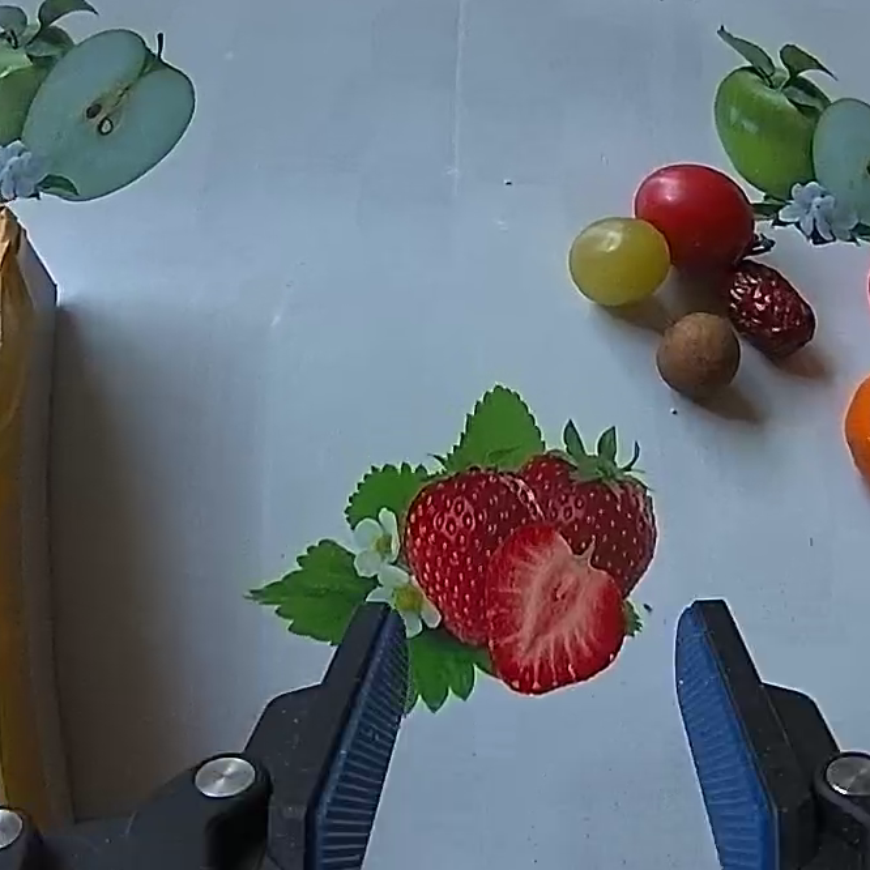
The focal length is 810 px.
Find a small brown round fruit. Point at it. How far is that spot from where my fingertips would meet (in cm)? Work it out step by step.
Where the fingertips would meet: at (537, 625), depth ~ 13.1 cm
Small brown round fruit: at (698, 352), depth ~ 19.6 cm
Forward = object depth - fingertip depth = 19.6 - 13.1 = 6.5 cm
Right of the fingertips ~ 4.0 cm
Down from the fingertips ~ -5.0 cm
Distance = sqrt(forward**2 + right**2 + down**2) = sqrt(6.5**2 + 4.0**2 + (-5.0)**2) = 9.1 cm
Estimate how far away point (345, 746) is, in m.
0.09
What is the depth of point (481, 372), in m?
0.20
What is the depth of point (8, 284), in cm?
14.8
